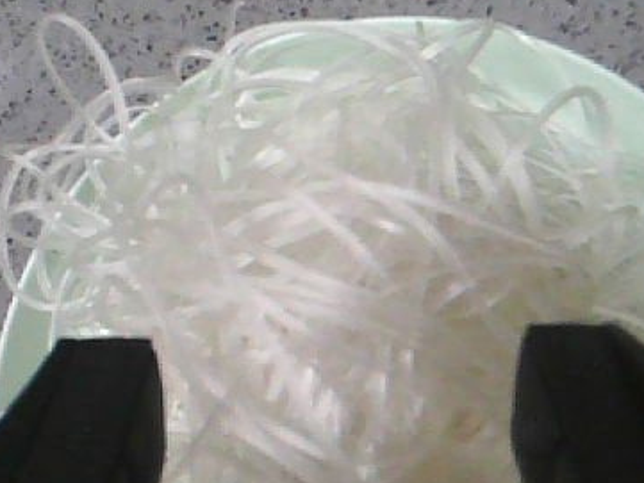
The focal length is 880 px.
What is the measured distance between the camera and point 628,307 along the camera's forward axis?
18.9 centimetres

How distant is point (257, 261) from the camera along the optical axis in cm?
19.0

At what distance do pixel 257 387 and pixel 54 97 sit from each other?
121 mm

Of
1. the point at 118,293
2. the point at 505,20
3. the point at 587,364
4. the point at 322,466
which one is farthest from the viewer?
the point at 505,20

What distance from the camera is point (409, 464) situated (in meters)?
0.174

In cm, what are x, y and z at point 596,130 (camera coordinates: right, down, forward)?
(6.2, -2.5, 19.9)

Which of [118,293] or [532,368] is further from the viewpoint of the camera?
[118,293]

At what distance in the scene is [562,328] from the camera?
10.9 cm

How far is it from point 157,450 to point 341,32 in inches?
5.15

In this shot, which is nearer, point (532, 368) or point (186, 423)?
point (532, 368)

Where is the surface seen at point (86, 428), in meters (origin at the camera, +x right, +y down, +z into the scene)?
(-0.023, 0.018, 0.090)

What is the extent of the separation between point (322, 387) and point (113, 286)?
5.6cm

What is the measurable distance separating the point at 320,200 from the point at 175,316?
40mm

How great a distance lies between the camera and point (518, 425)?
11.0 cm

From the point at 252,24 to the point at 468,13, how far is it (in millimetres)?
60

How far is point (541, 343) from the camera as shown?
0.107 m

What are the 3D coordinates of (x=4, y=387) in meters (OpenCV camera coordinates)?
(-0.075, 0.034, 0.212)

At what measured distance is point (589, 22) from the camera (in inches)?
8.76

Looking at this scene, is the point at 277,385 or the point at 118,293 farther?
the point at 118,293

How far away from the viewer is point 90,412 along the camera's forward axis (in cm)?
9.2

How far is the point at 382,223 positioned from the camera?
0.188m

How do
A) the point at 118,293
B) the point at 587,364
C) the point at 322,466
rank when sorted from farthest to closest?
the point at 118,293, the point at 322,466, the point at 587,364
